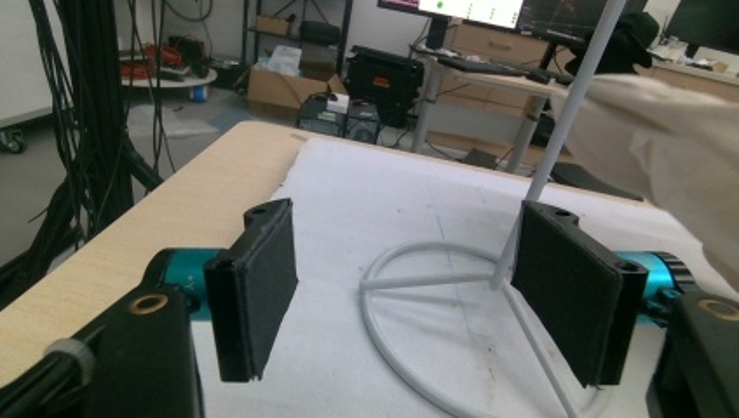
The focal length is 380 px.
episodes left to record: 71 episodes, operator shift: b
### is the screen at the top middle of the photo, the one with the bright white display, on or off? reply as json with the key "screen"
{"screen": "on"}

### What is the depth value of the rack @ column 462, row 305? Reply in plain English.
22.4 cm from the camera.

### Range to the point at column 277, row 70? Reply in plain English.
It's roughly 248.0 cm from the lens.

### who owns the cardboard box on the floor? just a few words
can't tell from the photo

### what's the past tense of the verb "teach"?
the past tense of "teach" is "taught".

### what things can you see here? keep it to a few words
gripper, table, white sheet, grey stand, cream cloth, cardboard box, screens, cables

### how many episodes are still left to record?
there are 71 episodes left to record.

### The point at column 448, row 187 and the point at column 455, row 93: which one is nearer to the camera? Reply in plain English.
The point at column 448, row 187, by the look of it.

### Estimate how far from the lens the point at column 164, row 185 is. Reply in plain English.
The camera is 31.4 cm from the point at column 164, row 185.

